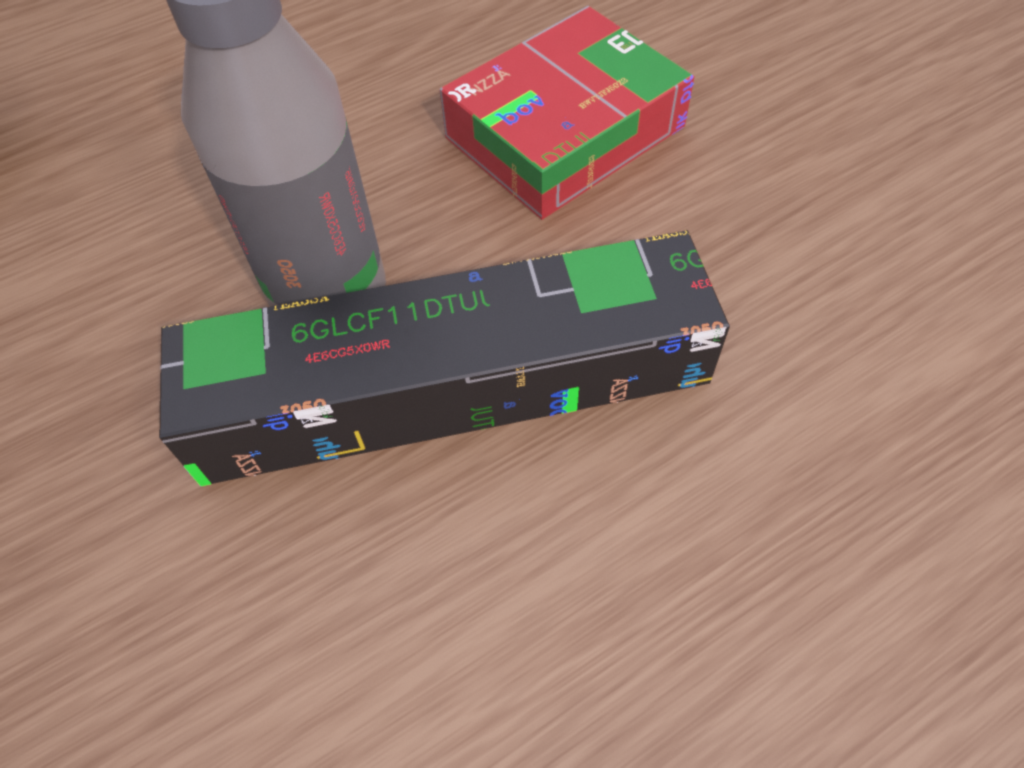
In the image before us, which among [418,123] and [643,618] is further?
[418,123]

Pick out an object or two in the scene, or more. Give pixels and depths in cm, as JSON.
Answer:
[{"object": "box", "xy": [565, 109], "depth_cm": 34.9}]

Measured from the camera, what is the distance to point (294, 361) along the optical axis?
27.4cm

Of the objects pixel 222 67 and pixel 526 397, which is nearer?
pixel 222 67

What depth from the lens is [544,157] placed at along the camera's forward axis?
33.4 centimetres

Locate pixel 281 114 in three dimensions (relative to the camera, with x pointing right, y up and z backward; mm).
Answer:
(-69, 80, -242)

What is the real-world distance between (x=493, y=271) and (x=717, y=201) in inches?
4.93

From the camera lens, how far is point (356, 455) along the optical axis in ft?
0.979

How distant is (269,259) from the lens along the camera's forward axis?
0.289 meters

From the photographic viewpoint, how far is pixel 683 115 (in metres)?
0.376

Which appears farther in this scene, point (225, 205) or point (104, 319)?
point (104, 319)

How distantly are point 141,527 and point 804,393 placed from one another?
0.247 metres

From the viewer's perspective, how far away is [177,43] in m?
0.428

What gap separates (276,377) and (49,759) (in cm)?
13.4

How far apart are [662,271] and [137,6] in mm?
347

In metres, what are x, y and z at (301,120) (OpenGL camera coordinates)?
(-0.064, 0.080, -0.246)

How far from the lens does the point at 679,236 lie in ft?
0.976

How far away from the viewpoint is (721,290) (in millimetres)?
333
